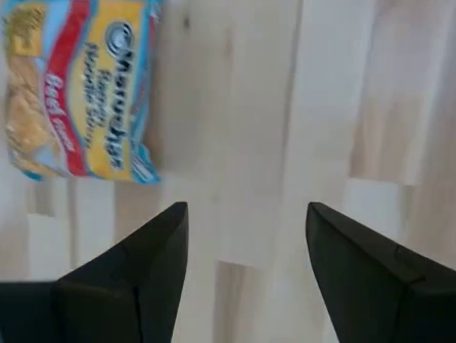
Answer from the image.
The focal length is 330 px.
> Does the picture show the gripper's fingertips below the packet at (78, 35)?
Yes.
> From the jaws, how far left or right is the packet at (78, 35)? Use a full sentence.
Taken left-right from the claw, the packet at (78, 35) is located 10.0 centimetres to the left.
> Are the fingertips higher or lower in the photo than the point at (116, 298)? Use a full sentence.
The fingertips are higher in the photo.
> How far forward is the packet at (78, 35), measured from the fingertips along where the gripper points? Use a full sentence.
In the pointing direction, the distance still to close between the jaws and the packet at (78, 35) is 13.0 centimetres.
